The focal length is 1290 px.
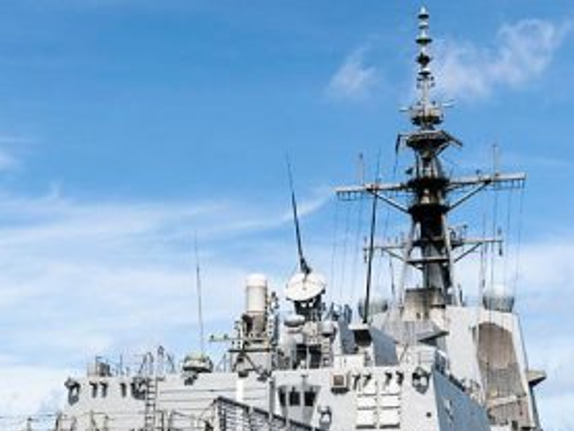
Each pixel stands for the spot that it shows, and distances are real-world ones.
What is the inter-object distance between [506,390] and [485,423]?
10.8m

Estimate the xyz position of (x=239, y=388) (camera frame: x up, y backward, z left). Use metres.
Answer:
(-4.56, -33.55, 1.25)

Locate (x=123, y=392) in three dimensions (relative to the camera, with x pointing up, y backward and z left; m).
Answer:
(-4.65, -33.42, 4.29)

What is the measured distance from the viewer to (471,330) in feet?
165

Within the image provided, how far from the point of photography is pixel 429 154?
51103mm

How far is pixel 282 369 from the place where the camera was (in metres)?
35.6

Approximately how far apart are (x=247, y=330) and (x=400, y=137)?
58.1 ft

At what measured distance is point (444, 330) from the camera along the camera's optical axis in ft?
154

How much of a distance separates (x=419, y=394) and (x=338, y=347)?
329 centimetres

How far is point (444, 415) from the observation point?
3528 centimetres

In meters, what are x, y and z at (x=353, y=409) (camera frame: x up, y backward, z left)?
(-5.31, -34.97, -1.82)

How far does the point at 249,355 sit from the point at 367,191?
18.7 meters

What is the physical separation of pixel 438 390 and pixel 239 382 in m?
5.63

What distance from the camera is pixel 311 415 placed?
1369 inches

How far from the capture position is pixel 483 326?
5326 centimetres

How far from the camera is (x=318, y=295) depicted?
37825mm

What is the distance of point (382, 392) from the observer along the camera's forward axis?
114ft

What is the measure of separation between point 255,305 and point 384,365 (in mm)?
4040
